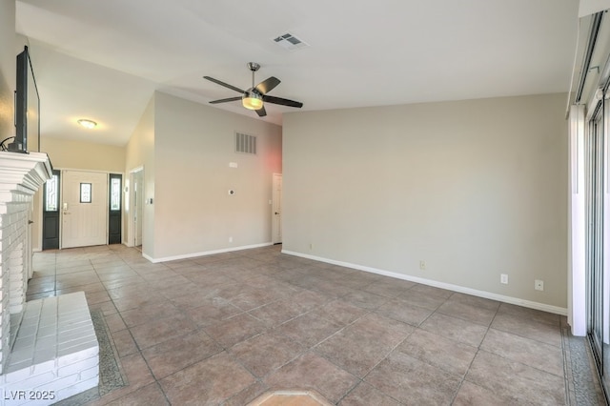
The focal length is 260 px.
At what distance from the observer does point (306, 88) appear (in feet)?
14.1

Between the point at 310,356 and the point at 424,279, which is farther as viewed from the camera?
the point at 424,279

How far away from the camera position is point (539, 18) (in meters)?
2.17

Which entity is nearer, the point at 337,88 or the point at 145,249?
the point at 337,88

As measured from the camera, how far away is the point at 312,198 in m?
5.76

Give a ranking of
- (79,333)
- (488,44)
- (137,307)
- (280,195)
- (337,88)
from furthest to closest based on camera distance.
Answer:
(280,195) → (337,88) → (137,307) → (488,44) → (79,333)

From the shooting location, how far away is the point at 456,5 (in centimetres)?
214

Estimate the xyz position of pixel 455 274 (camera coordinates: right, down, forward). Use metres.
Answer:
(2.30, 1.10, 3.97)

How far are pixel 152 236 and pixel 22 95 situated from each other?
390 cm

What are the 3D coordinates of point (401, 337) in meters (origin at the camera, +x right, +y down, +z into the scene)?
(0.98, 1.37, 2.62)

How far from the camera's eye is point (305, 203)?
5.88 m

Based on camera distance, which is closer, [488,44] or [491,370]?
[491,370]

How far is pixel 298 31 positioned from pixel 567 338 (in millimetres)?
4225

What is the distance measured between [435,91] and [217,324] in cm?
420

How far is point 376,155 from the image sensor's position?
4.76 meters

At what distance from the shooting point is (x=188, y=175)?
564cm

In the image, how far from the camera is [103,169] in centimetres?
752

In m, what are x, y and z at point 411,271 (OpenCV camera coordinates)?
(1.80, 1.15, 4.39)

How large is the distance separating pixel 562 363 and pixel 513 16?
9.84 feet

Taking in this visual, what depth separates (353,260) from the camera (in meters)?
5.11

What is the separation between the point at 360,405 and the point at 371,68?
3544 millimetres

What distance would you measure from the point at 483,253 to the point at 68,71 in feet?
22.9

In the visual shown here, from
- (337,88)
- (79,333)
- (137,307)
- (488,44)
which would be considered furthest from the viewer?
(337,88)
